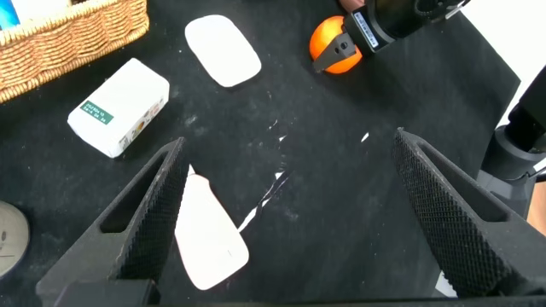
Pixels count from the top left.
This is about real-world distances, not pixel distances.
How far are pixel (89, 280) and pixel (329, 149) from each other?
I get 0.311 m.
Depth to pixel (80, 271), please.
Approximately 0.065 m.
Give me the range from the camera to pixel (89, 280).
I'd estimate 0.063 m.
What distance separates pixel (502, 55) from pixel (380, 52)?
0.398 m or so.
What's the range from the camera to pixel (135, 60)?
0.249 m.
